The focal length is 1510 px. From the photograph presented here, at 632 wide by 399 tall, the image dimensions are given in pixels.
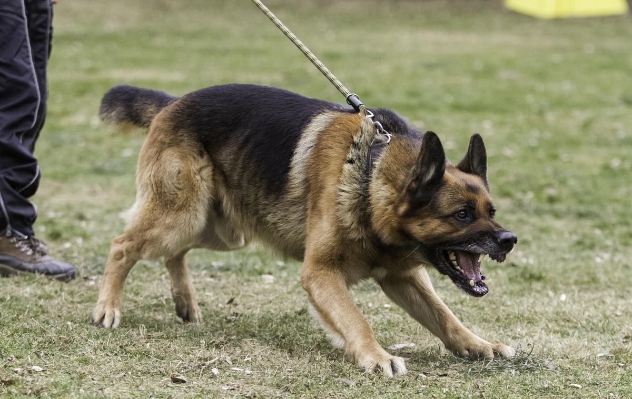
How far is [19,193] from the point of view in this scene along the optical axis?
11.9 meters

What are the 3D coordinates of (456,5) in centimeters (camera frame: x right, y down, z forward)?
(500, -693, 5381)

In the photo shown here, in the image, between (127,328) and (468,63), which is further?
(468,63)

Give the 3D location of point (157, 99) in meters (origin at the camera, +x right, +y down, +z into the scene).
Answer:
(-1.16, -0.73, 11.07)

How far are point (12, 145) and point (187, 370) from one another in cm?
397

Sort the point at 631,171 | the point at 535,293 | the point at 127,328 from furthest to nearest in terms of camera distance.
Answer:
the point at 631,171 → the point at 535,293 → the point at 127,328

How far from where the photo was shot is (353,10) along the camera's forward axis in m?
52.7

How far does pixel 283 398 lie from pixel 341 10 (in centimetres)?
4595

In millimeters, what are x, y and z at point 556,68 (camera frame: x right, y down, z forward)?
(5736, -3123, 36062)

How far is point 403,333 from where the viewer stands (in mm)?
10164

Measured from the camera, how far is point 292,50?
3956 centimetres

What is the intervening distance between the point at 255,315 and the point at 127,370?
2.89 meters

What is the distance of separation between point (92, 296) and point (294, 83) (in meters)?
20.9

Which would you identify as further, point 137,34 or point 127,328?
point 137,34

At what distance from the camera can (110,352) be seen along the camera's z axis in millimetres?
8516

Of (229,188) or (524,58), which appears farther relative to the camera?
(524,58)

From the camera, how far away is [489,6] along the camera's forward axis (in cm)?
5356

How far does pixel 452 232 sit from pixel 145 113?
3.59 meters

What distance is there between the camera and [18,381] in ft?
24.0

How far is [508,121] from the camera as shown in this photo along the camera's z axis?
27.0 m

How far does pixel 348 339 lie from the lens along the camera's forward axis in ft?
27.8

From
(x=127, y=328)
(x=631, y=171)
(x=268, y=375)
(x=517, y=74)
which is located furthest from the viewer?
(x=517, y=74)

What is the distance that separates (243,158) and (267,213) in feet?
1.29
